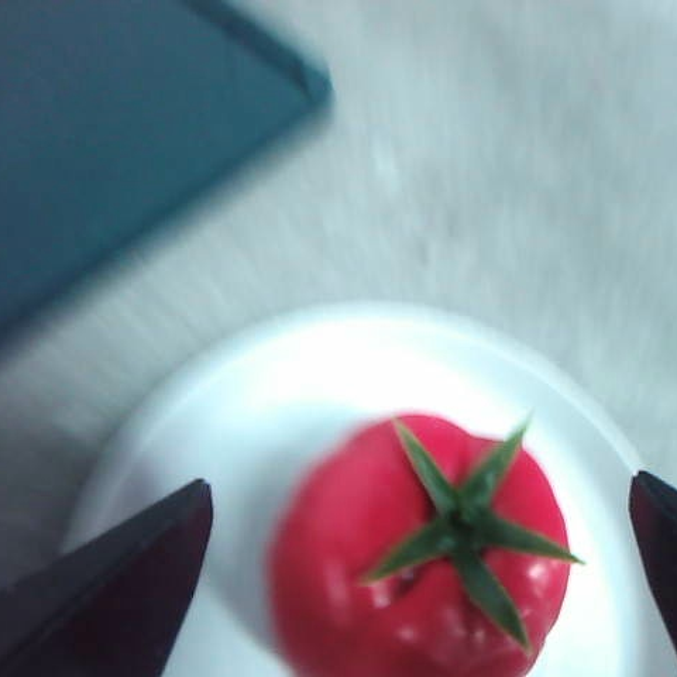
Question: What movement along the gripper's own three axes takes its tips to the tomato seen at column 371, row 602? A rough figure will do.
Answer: left by 13 millimetres, then down by 36 millimetres, then forward by 10 millimetres

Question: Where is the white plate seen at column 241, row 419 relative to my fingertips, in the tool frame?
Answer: left by 62 millimetres, then down by 30 millimetres, then forward by 87 millimetres

